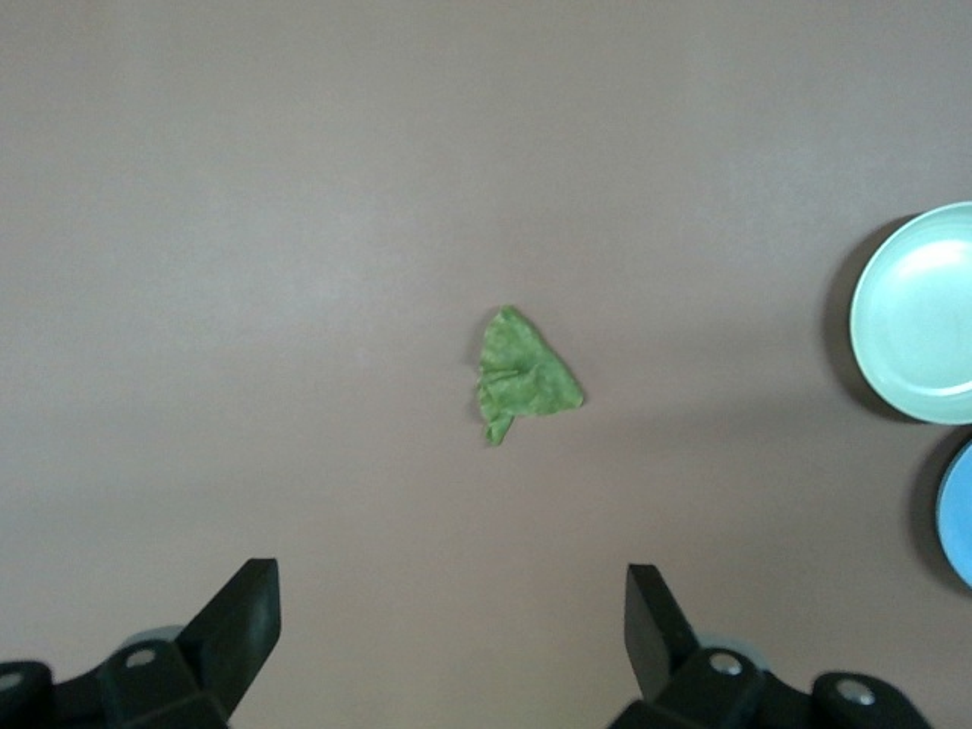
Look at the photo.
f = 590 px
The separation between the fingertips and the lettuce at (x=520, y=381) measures 39 cm.
